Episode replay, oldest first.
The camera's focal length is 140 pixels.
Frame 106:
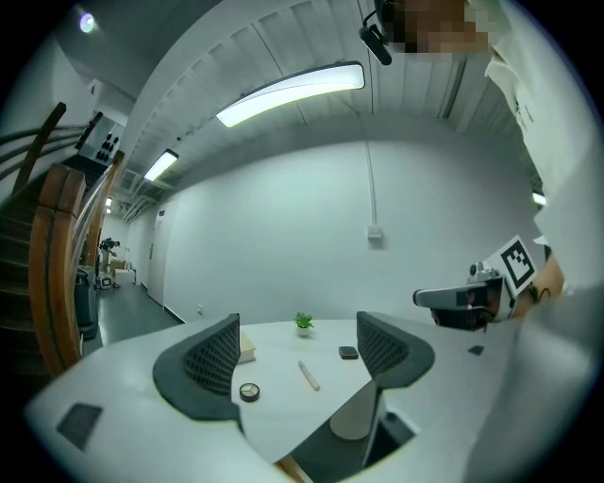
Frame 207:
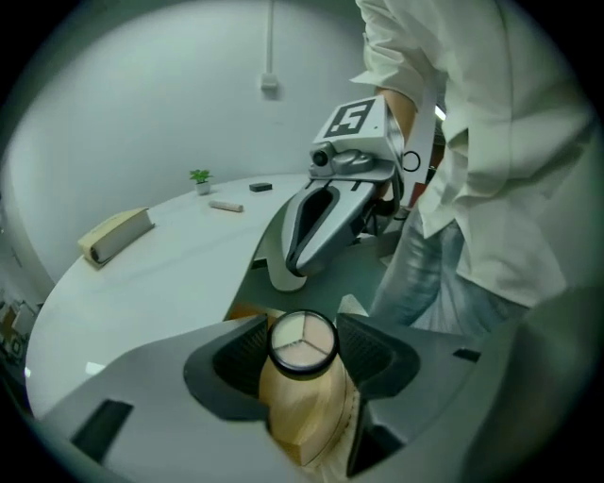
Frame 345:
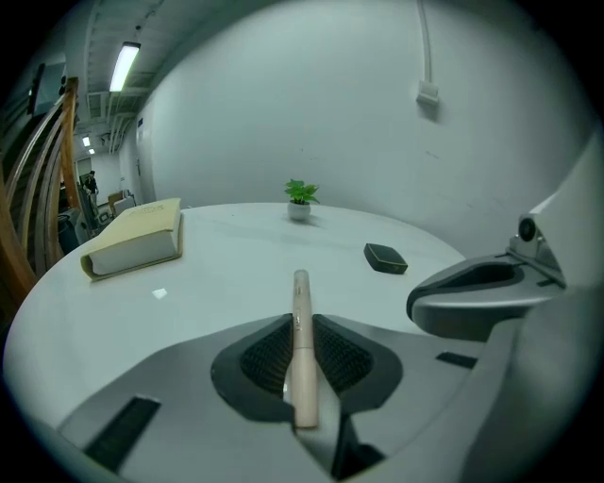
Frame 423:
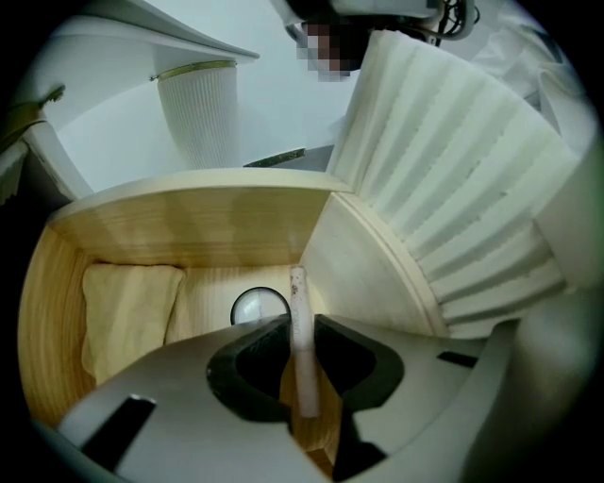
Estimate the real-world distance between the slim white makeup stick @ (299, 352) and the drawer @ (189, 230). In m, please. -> The straight-line distance between the slim white makeup stick @ (299, 352) and the drawer @ (189, 230) is 0.12 m.
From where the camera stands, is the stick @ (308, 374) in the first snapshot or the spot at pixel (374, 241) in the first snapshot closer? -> Of the stick @ (308, 374) in the first snapshot and the spot at pixel (374, 241) in the first snapshot, the camera is closer to the stick @ (308, 374) in the first snapshot.
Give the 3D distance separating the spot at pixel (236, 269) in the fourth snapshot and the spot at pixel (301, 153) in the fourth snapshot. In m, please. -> The distance of the spot at pixel (236, 269) in the fourth snapshot from the spot at pixel (301, 153) in the fourth snapshot is about 1.30 m.
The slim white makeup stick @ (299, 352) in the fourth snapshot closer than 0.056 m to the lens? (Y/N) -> N
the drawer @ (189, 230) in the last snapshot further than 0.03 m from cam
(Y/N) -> Y
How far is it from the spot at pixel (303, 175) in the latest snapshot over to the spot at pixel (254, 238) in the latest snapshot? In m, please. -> The actual distance between the spot at pixel (303, 175) in the latest snapshot and the spot at pixel (254, 238) in the latest snapshot is close to 0.05 m.
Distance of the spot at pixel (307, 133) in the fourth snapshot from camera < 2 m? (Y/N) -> Y
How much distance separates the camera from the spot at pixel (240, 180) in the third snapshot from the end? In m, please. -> The depth at the spot at pixel (240, 180) in the third snapshot from the end is 0.73 m.
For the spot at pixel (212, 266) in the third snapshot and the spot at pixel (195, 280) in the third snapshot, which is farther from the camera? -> As for the spot at pixel (212, 266) in the third snapshot and the spot at pixel (195, 280) in the third snapshot, the farther away is the spot at pixel (212, 266) in the third snapshot.
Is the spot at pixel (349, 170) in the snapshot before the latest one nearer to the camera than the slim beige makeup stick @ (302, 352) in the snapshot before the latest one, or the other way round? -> The nearer to the camera, of the slim beige makeup stick @ (302, 352) in the snapshot before the latest one and the spot at pixel (349, 170) in the snapshot before the latest one, is the slim beige makeup stick @ (302, 352) in the snapshot before the latest one.
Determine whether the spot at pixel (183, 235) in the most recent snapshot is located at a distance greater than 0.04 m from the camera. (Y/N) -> Y
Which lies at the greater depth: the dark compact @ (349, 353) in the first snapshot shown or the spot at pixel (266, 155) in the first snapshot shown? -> Of the dark compact @ (349, 353) in the first snapshot shown and the spot at pixel (266, 155) in the first snapshot shown, the more distant from the viewpoint is the spot at pixel (266, 155) in the first snapshot shown.
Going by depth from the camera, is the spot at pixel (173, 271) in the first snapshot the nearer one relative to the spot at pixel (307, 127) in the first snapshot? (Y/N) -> N
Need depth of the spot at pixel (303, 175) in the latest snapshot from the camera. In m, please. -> As far as I can tell, the spot at pixel (303, 175) in the latest snapshot is 0.07 m from the camera.
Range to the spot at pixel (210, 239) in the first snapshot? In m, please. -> From where the picture was taken, the spot at pixel (210, 239) in the first snapshot is about 1.56 m away.
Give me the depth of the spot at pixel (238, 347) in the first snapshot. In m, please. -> The camera's distance to the spot at pixel (238, 347) in the first snapshot comes out to 0.07 m.
